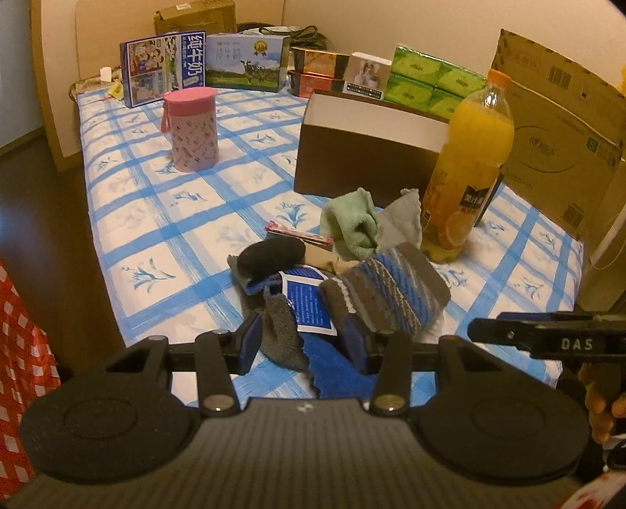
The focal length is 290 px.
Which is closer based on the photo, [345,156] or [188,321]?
[188,321]

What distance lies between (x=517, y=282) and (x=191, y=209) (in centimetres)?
52.7

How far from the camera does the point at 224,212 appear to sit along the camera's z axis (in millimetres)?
410

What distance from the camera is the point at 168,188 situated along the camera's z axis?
0.44 m

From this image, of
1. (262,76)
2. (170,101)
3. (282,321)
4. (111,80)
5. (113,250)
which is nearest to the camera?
(282,321)

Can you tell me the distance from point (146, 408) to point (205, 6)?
1.73 m

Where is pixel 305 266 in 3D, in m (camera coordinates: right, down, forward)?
(0.001, 0.019, 0.293)

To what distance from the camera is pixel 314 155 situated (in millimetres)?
418

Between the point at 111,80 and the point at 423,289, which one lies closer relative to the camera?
the point at 423,289

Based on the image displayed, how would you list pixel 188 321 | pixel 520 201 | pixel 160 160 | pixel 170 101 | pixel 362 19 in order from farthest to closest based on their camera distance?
pixel 362 19
pixel 520 201
pixel 160 160
pixel 170 101
pixel 188 321

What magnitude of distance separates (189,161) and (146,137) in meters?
0.22

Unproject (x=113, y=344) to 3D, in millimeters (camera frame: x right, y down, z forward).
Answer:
(-600, 305, 736)

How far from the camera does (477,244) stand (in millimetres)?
438

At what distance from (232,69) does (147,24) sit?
0.85 meters

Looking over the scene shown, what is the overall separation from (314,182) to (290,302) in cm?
26.0

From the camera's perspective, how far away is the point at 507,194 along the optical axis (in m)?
0.60

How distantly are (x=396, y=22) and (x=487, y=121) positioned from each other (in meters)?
1.29

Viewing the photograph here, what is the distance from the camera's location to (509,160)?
0.59 meters

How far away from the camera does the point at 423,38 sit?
1.03 m

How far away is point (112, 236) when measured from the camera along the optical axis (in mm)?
349

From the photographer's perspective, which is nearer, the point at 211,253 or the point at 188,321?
the point at 188,321

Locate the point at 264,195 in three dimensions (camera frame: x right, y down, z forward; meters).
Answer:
(-0.063, -0.082, 0.453)

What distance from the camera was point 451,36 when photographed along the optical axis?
0.93 meters
